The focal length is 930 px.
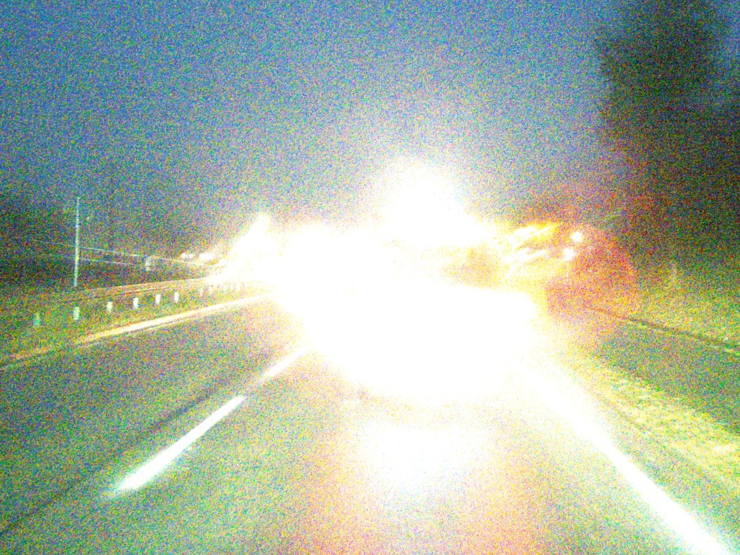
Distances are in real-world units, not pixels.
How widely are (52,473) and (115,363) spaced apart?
6.86 m

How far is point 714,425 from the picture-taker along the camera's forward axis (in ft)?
26.1

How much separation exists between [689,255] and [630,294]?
14.0 feet

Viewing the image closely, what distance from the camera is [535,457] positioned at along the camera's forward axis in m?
7.36

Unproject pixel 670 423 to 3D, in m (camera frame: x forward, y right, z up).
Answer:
(7.92, 2.61, -1.21)

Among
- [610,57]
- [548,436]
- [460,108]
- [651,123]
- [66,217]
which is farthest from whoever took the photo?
[651,123]

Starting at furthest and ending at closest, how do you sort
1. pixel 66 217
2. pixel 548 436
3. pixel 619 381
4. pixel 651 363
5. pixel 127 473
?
pixel 66 217 > pixel 651 363 > pixel 619 381 > pixel 548 436 > pixel 127 473

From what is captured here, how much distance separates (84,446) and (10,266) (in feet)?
100

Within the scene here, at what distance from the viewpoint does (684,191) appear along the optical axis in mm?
27921

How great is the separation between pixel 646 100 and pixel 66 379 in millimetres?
21302

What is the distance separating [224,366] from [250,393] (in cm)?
300

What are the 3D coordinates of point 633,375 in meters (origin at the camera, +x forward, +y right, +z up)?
(11.26, 3.24, -1.15)

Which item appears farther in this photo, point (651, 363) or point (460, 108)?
point (651, 363)

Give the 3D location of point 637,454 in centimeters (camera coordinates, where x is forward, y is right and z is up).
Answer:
(730, 213, -134)

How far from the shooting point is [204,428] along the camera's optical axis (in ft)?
28.3

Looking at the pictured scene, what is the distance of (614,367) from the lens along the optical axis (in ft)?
39.9

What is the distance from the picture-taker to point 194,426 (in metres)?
8.49

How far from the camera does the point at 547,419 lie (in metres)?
9.01

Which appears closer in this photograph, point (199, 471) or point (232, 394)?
point (199, 471)

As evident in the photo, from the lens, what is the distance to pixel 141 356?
1479cm

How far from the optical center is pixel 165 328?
20422 mm

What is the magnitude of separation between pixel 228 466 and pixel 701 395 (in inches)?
208

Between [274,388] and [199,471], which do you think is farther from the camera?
[274,388]
